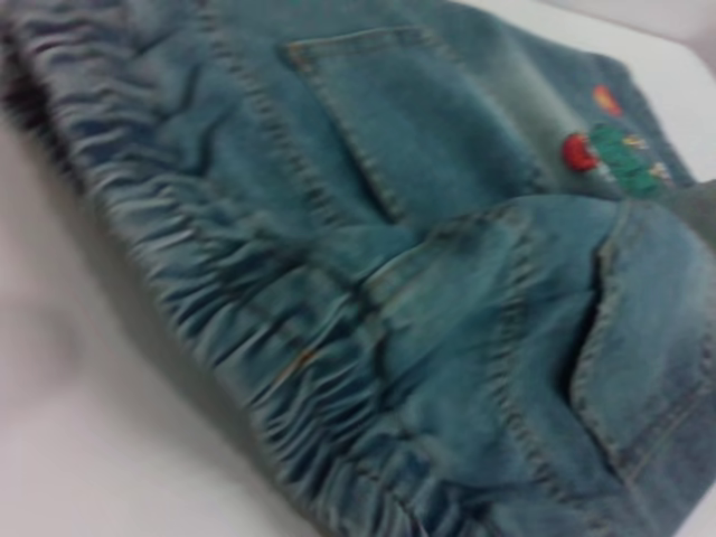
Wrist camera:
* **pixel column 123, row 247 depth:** 0.217 m
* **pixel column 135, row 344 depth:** 0.208 m
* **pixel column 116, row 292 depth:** 0.212 m
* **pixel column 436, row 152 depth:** 0.348 m
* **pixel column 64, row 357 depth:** 0.195 m
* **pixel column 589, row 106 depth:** 0.497 m
